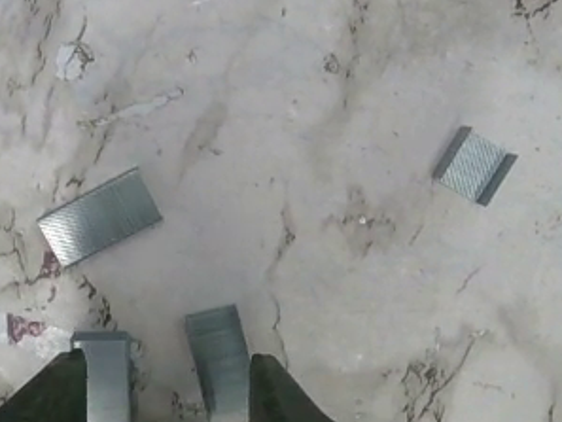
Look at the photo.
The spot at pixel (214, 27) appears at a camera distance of 16.3 cm.
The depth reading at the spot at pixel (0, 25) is 15.8 cm.
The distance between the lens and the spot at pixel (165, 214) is 16.8 cm.
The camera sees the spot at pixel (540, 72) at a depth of 17.4 cm.
